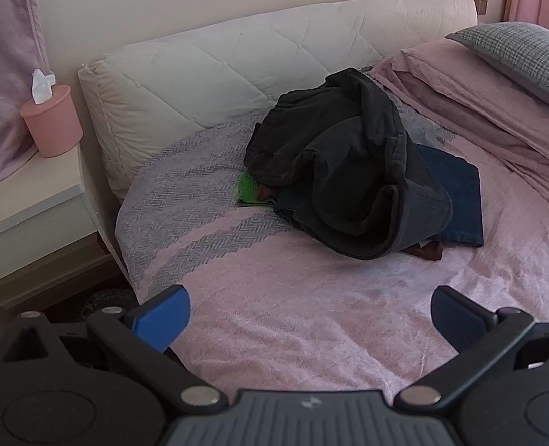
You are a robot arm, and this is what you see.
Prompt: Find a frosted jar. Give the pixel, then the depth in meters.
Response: not in the image

Prompt: What depth does the camera see the pink tissue tub at? Measure in meters. Round it. Digits only.
Response: 0.74

